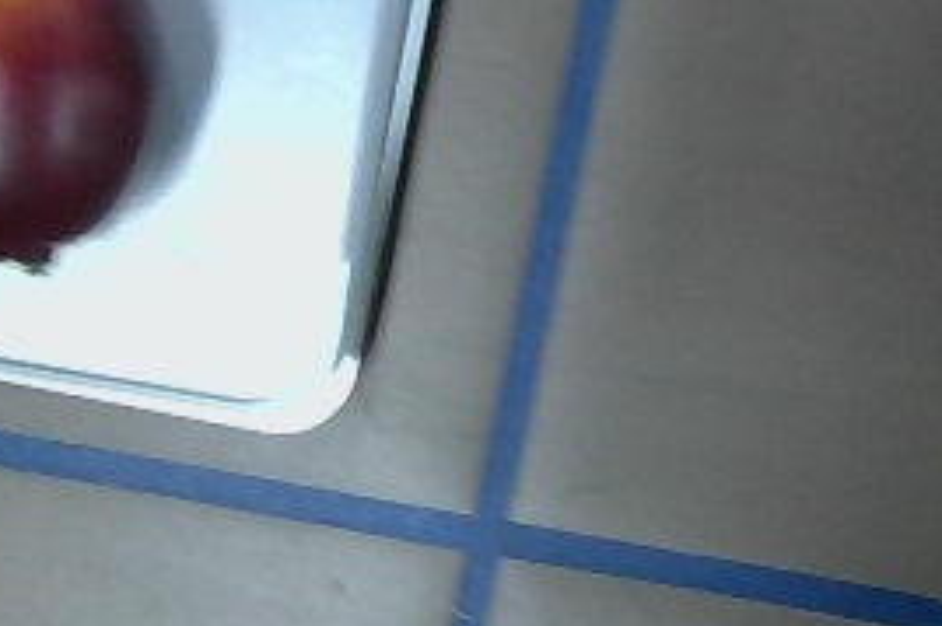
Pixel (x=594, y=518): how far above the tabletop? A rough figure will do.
It's 0 inches up.
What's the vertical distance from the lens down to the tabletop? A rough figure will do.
It's 17 inches up.
